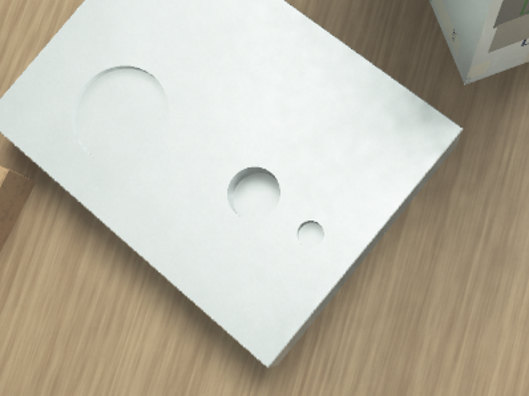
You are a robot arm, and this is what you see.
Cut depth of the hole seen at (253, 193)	1.2 centimetres
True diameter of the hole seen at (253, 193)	2.4 centimetres
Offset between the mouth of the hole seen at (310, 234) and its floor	0.6 centimetres
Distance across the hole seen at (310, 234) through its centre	1.2 centimetres
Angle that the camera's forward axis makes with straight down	15°
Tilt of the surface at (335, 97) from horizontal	0°
